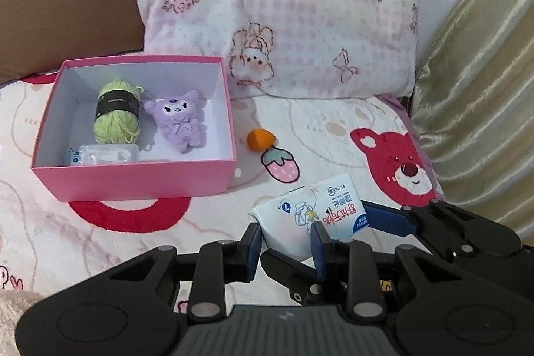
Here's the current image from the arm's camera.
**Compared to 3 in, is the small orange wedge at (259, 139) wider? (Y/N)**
N

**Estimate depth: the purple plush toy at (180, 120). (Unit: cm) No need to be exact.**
44 cm

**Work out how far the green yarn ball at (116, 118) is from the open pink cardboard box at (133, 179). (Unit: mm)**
111 mm

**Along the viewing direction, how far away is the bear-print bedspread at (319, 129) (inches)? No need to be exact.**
22 in

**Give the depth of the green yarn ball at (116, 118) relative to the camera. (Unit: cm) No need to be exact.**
36 cm

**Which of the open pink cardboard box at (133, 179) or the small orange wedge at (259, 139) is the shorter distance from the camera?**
the open pink cardboard box

